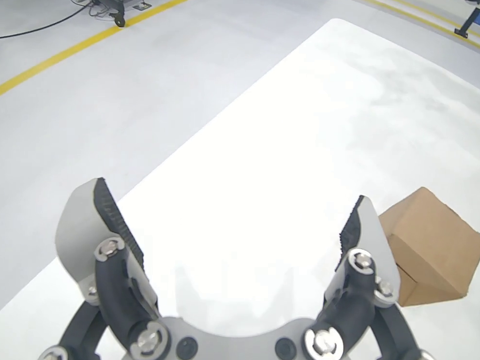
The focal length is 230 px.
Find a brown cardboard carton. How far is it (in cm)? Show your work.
Position in the image: (436, 248)
Endpoints: (423, 187), (448, 299)
Size in the image = √((448 − 423)² + (299 − 187)²) = 115 px
True size ≈ 10.9 cm
Depth = focal length × true size / size in the image = 230 × 10.9 / 115 = 21.8 cm
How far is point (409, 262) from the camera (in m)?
0.22
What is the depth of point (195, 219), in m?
0.28
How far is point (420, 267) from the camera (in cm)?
20.8
